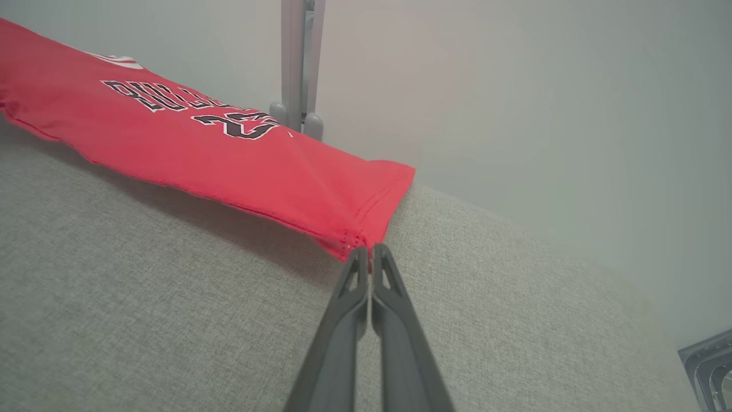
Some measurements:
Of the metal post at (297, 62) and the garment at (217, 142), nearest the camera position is the garment.
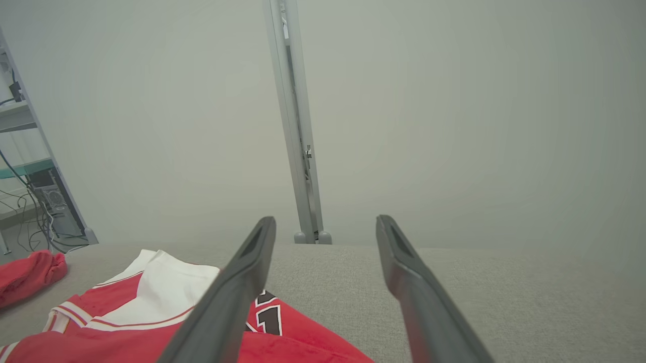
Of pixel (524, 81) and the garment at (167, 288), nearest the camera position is the garment at (167, 288).
